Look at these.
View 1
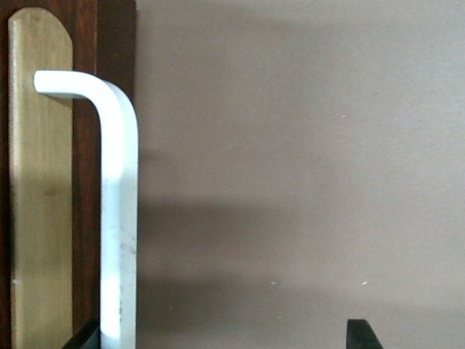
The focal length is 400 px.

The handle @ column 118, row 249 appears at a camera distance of 129 mm.
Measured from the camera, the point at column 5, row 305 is 140 mm away.
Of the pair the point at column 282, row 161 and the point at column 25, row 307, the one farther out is the point at column 282, row 161.
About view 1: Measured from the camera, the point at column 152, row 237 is 294 mm away.
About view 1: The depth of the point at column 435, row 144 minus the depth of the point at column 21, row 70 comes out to 102 mm.
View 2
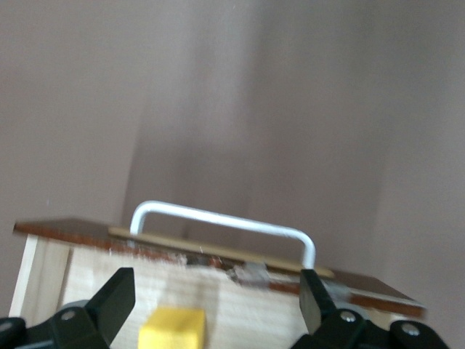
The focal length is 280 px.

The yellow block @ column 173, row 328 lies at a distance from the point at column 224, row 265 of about 98 mm.
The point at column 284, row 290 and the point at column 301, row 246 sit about 182 mm from each other.
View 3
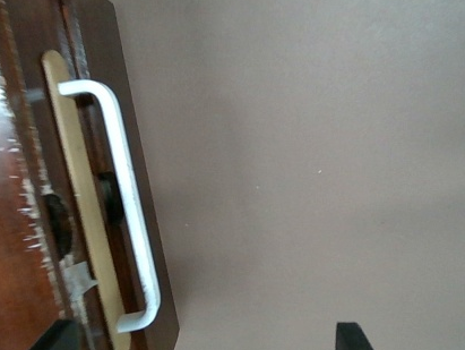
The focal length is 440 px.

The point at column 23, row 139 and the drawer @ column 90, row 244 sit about 80 mm from each other.
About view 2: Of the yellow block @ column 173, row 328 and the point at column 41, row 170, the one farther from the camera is the point at column 41, row 170.
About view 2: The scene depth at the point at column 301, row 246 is 391 mm.
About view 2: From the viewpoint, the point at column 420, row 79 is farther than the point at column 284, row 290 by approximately 171 mm.
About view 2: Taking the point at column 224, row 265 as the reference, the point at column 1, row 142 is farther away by 186 mm.
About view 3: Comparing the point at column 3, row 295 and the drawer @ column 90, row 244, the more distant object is the drawer @ column 90, row 244.
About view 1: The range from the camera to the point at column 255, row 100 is 272 mm.
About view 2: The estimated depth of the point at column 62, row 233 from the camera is 230 mm.
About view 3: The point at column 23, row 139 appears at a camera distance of 222 mm.
